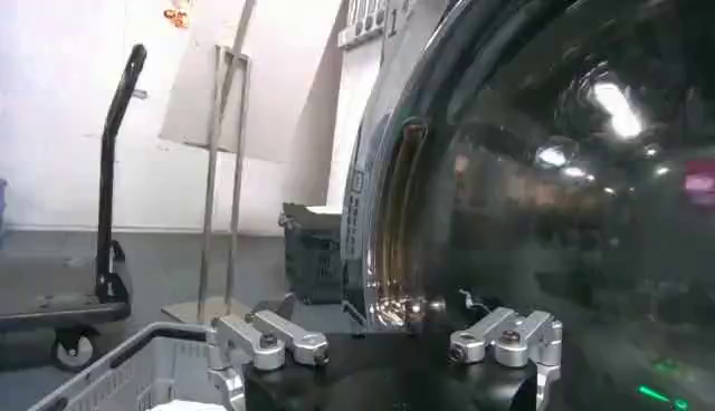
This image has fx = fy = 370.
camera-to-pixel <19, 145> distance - 2.40 meters.
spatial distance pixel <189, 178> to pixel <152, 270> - 1.31 meters.
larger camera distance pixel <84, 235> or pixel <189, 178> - Pixel <189, 178>.
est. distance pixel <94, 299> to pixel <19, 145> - 2.24 meters.
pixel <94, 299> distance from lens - 0.95 meters.
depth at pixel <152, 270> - 1.89 meters.
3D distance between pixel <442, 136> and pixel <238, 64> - 1.31 meters.
